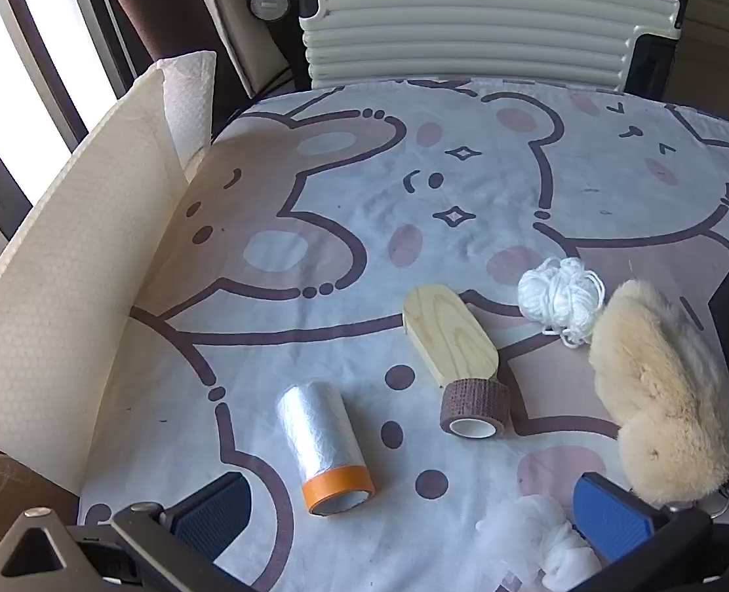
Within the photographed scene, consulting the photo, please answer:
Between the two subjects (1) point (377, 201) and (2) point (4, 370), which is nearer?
(2) point (4, 370)

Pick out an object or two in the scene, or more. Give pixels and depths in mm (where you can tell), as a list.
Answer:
- brown fabric tape roll (474, 410): 280 mm
- crumpled white tissue (533, 534): 238 mm
- orange band (334, 482)
- pale wooden oval block (450, 340): 334 mm

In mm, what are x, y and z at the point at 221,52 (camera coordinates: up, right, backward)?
(317, -187, -554)

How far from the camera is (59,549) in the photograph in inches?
2.65

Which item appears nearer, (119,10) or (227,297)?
(227,297)

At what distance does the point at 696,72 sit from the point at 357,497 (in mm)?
1330

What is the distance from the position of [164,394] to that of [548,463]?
302 mm

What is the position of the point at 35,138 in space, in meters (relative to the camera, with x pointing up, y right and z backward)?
(0.187, -0.367, -0.433)

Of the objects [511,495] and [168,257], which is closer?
[511,495]

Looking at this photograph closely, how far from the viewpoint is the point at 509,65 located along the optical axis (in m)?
0.562

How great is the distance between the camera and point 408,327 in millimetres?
352

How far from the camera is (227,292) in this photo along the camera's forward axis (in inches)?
16.88

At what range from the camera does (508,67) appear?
1.854ft

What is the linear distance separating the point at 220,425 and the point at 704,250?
0.458 m

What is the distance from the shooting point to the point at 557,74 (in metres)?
0.560

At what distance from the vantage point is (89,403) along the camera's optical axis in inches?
14.57

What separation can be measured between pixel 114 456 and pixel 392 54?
0.544m

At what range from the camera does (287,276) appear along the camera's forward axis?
1.388 ft
